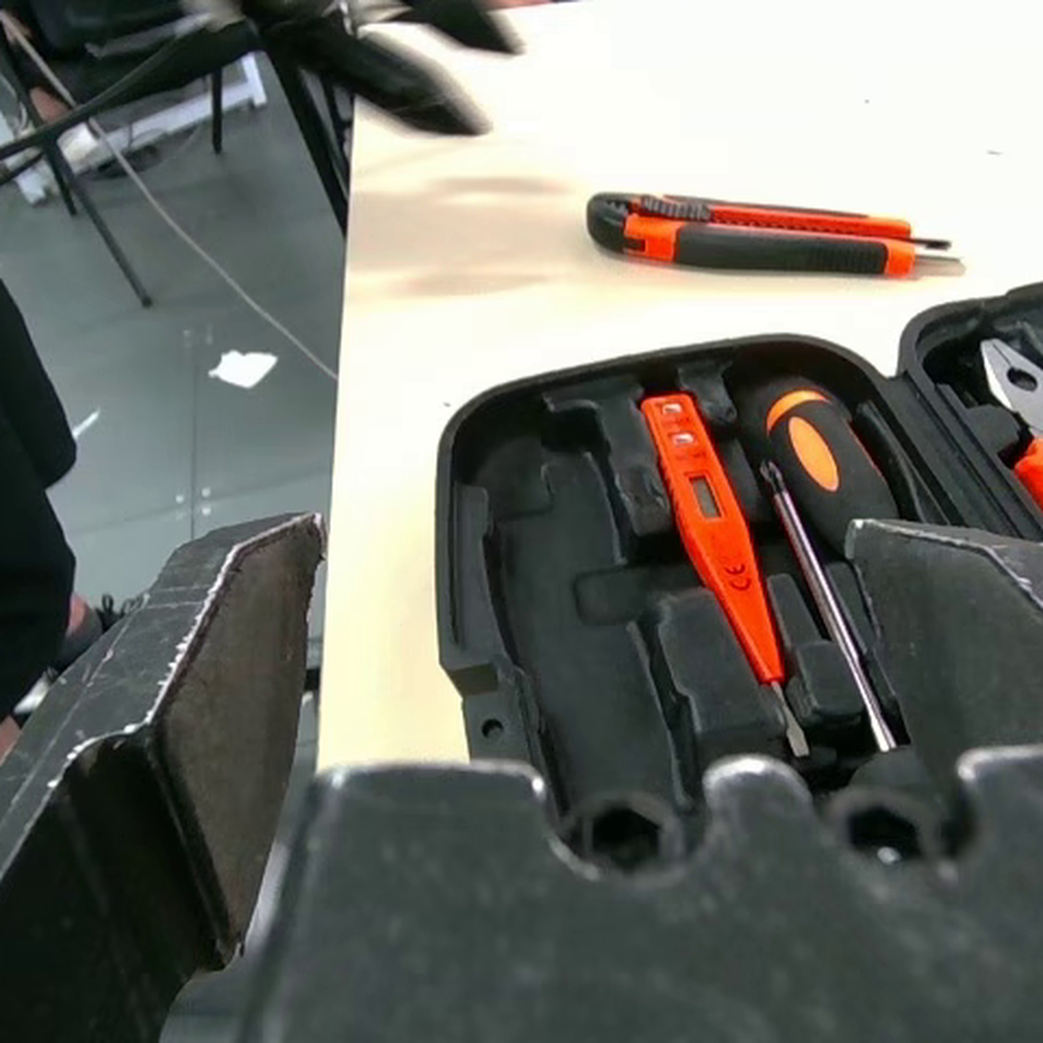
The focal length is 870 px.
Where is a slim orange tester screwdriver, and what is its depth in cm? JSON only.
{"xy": [707, 511], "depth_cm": 24.8}
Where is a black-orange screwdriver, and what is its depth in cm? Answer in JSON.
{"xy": [811, 457], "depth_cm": 25.5}
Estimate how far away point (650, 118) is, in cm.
46.7
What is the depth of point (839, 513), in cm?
24.2
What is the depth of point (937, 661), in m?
0.083
